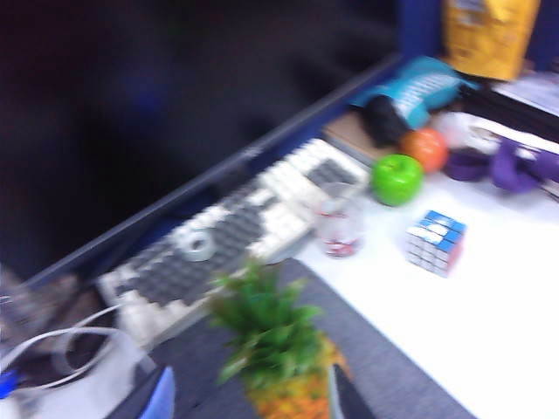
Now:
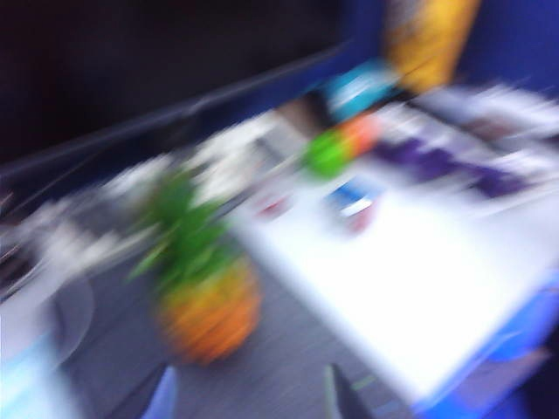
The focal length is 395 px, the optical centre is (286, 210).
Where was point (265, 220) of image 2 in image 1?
[338, 259]
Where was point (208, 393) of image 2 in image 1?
out of view
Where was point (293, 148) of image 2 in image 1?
[360, 171]
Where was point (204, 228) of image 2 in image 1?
[285, 323]
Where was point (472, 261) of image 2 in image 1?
out of view
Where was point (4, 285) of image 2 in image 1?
[85, 359]
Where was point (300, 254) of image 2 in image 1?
[383, 300]
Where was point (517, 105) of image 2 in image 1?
out of view
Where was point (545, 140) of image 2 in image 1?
out of view
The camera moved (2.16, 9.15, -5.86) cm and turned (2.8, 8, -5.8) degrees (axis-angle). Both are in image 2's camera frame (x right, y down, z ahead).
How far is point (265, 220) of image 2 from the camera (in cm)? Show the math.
In image 1: (338, 259)
Lens distortion: small
Corrected for the turn = (338, 259) rotated by (-2.8, -8, 5.8) degrees = (277, 281)
Disparity in y = 281 - 220 = 61 px
Pixels from centre = 281 - 210 = 71 px
Depth = (focal length * move down - pixels from centre * move ahead) / disparity = (395 * 9.15 - 71 * (-5.86)) / 61 = (3614.25 - (-416.06)) / 61 = 4030.31 / 61 = 66.1 cm
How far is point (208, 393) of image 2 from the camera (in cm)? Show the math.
In image 1: out of view, so can't triangulate
Estimated depth ~ 43.2 cm
